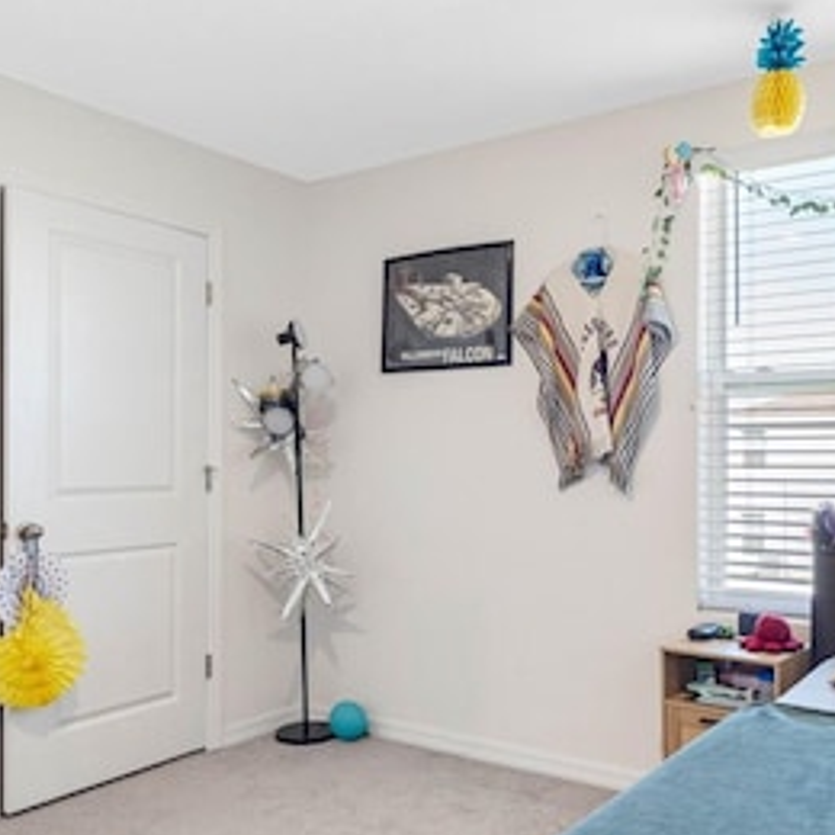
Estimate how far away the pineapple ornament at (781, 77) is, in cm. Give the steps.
Endpoints: (785, 17), (774, 138)
Physical span ≈ 33.8 cm
Span in pixels = √((785 - 774)² + (138 - 17)²) = 121 px
Focal length ≈ 940 px
Depth = focal length × physical span / span in pixels = 940 × 33.8 / 121 = 262.6 cm
